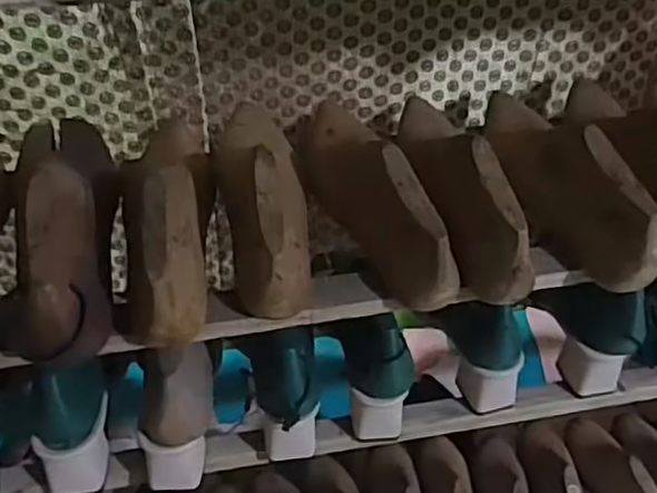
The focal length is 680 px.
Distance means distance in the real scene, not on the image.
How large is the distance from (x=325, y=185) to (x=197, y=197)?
10.7cm

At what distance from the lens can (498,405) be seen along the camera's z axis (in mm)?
656

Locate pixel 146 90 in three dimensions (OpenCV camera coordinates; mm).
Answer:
(-198, -169, 736)

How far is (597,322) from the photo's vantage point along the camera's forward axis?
63.2 centimetres

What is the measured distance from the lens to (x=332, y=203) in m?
0.564

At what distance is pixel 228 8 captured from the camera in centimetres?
68.9

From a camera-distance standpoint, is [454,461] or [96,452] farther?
[454,461]

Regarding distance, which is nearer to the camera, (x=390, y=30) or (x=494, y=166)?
(x=494, y=166)

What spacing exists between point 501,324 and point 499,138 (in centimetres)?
16.6

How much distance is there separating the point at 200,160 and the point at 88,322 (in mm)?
197

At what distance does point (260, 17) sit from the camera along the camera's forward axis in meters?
0.704

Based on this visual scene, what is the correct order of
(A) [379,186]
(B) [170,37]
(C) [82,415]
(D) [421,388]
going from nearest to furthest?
(A) [379,186] → (C) [82,415] → (B) [170,37] → (D) [421,388]

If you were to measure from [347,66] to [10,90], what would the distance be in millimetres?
360

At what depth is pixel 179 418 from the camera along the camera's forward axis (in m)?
0.543

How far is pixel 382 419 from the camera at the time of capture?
633 millimetres

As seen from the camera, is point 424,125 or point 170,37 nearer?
point 424,125

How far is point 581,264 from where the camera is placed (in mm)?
528

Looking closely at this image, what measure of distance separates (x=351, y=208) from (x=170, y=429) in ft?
0.755

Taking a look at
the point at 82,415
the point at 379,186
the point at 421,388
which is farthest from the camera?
the point at 421,388

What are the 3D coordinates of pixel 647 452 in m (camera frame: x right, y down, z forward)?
(0.330, 0.213, 0.700)

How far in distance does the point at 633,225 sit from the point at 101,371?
1.502 feet

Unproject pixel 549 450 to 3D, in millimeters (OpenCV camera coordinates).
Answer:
(229, 210, 701)

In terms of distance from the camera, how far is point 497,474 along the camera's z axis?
26.79 inches
